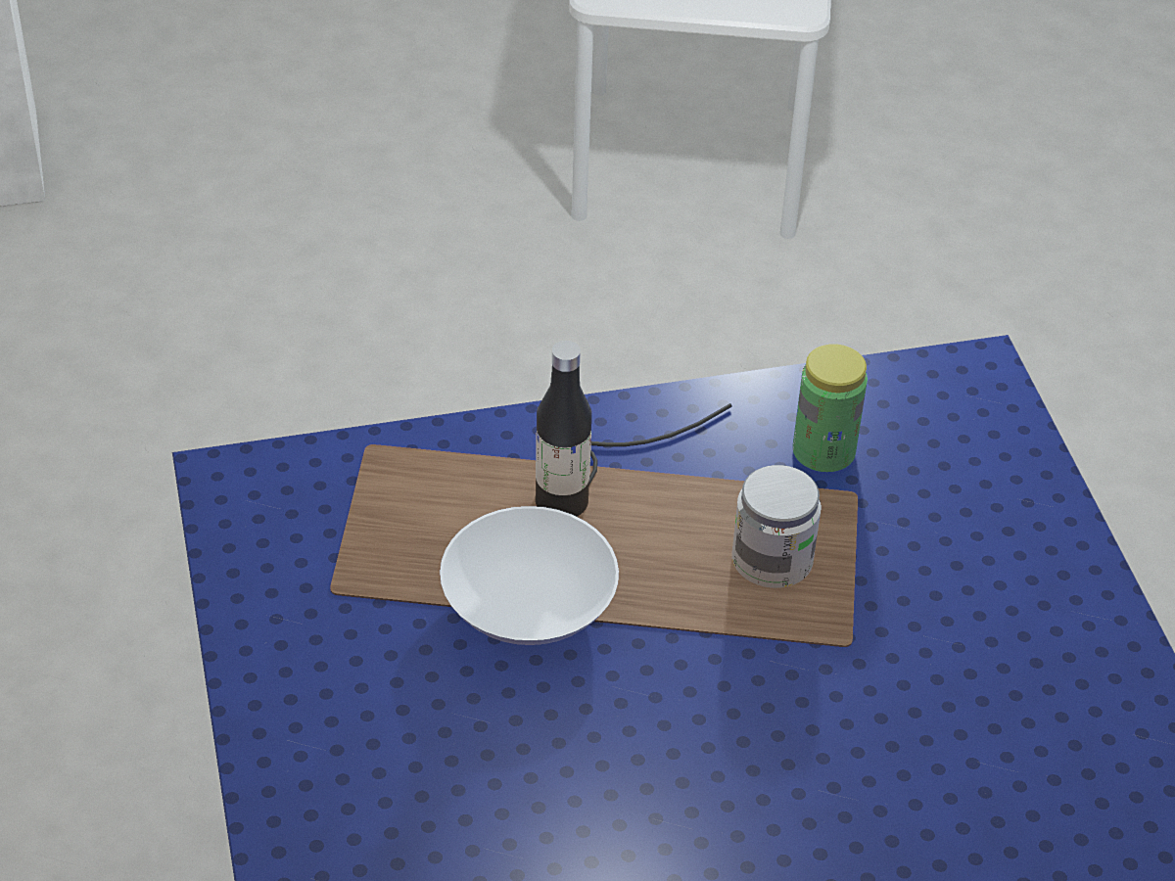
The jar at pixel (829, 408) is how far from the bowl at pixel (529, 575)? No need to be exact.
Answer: ~38 cm
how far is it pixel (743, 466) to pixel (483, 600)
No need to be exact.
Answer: ~36 cm
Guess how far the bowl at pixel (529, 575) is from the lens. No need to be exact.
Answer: ~251 cm
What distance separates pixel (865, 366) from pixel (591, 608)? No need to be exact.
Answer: ~41 cm
